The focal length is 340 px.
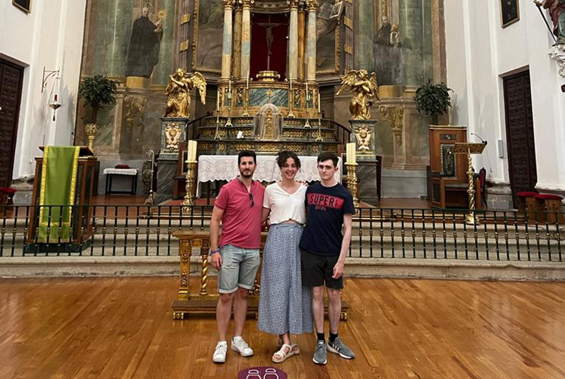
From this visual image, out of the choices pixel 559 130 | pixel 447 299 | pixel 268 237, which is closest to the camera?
pixel 268 237

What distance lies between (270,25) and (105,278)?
1168cm

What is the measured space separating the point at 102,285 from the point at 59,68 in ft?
26.6

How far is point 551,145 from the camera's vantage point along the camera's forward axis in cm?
707

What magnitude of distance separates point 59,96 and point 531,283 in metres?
11.5

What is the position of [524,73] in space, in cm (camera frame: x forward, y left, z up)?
(823, -588, 283)

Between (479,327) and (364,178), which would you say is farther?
(364,178)

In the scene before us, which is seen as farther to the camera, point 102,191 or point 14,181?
point 102,191

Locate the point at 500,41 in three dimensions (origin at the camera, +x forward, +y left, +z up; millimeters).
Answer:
(8812, -5687, 3858)

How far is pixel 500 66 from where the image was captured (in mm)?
8844

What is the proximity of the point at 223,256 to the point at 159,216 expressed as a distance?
2715 mm

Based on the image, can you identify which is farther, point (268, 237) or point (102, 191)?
point (102, 191)

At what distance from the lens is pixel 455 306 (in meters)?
3.62

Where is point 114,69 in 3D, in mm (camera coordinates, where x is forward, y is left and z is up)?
(11242, 5567, 3979)

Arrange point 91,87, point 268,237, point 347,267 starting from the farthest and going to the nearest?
point 91,87 → point 347,267 → point 268,237

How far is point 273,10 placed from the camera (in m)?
12.6

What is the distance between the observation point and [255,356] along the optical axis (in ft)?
8.30

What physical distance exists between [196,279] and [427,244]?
3582 mm

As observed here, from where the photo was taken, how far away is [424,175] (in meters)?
10.9

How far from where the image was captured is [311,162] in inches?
283

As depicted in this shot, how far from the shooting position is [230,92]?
34.7ft

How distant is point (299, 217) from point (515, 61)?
8757 mm

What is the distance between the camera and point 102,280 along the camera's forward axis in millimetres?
4410
